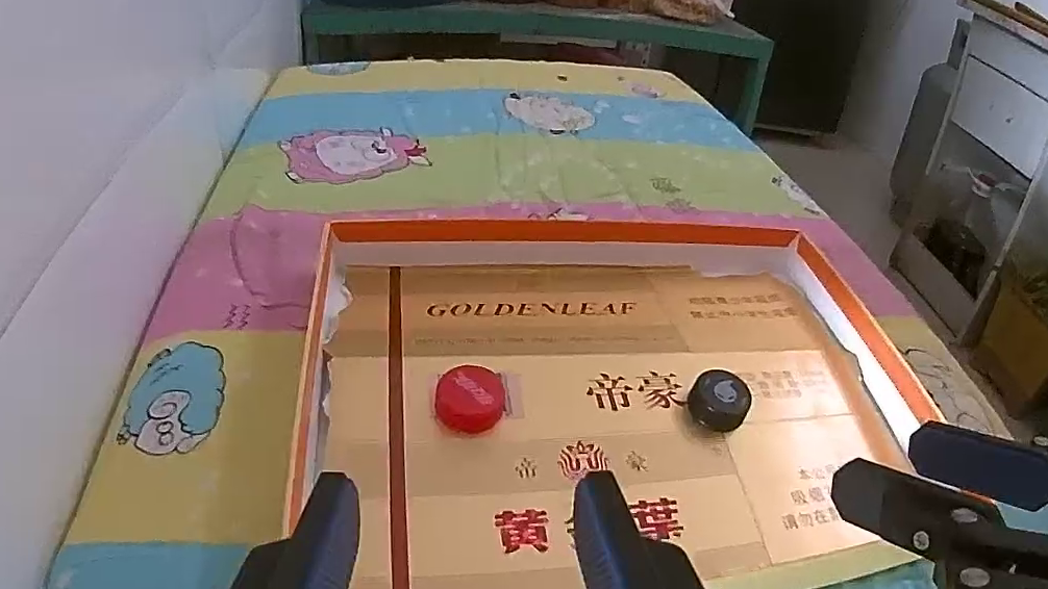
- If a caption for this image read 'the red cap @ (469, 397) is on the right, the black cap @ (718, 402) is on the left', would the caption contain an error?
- yes
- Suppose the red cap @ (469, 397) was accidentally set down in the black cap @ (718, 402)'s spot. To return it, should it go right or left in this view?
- left
